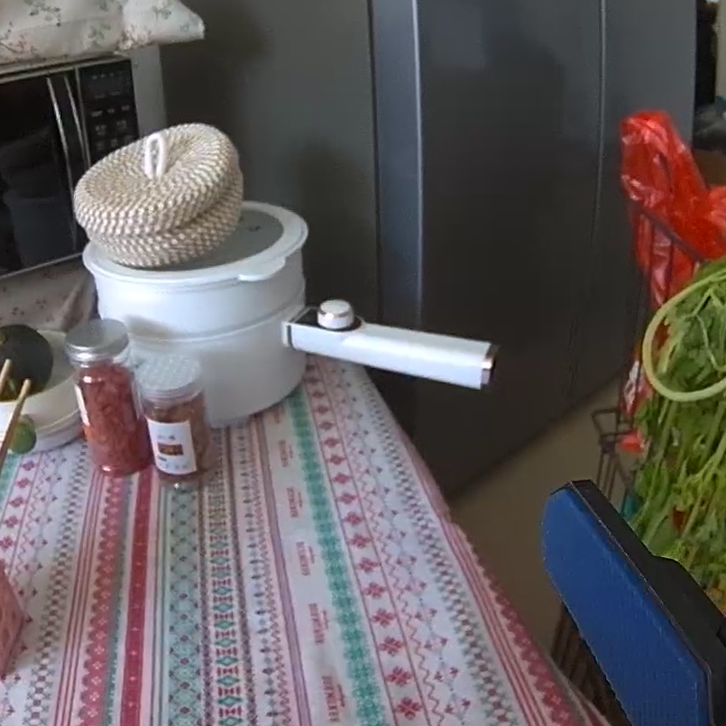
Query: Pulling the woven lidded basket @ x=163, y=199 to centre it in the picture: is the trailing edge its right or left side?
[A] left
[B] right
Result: A
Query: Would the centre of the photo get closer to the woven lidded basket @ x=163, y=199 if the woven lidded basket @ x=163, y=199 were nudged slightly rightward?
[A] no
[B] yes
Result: B
